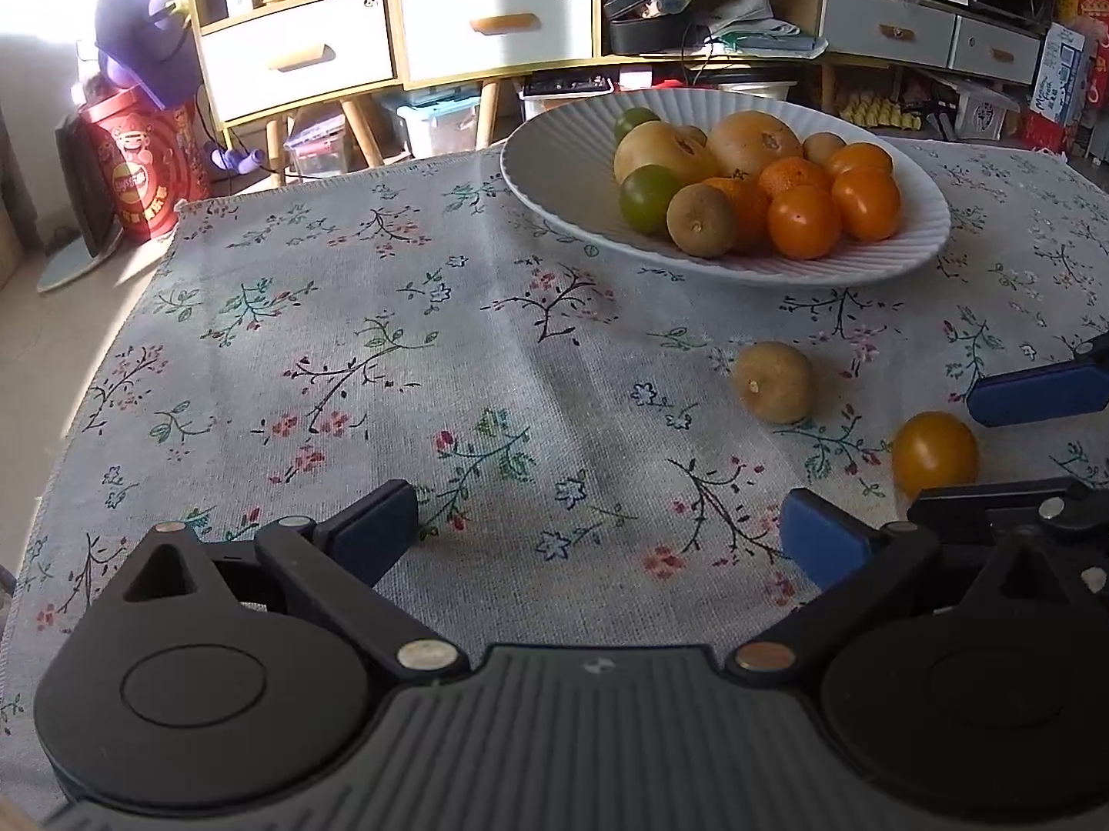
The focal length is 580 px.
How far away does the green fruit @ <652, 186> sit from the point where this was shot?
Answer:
~21.9 cm.
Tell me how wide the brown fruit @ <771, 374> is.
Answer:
~2.6 cm.
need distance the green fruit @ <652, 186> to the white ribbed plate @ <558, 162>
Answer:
~6.1 cm.
